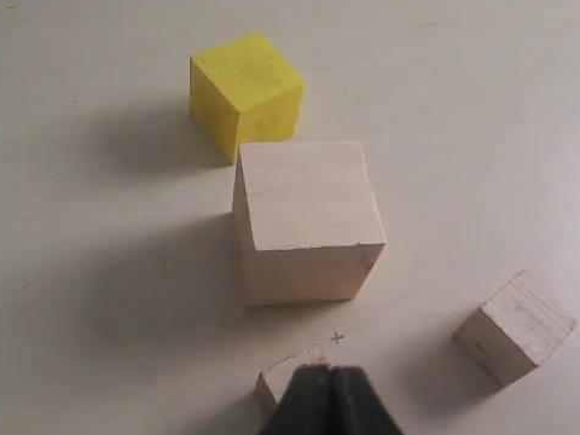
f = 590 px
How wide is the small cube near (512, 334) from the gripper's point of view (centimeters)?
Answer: 6.7 centimeters.
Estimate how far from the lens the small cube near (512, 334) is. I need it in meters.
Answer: 0.380 meters.
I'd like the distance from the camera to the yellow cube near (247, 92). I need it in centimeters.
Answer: 42.4 centimeters.
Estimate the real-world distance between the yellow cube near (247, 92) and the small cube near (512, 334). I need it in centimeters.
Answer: 24.5 centimeters.
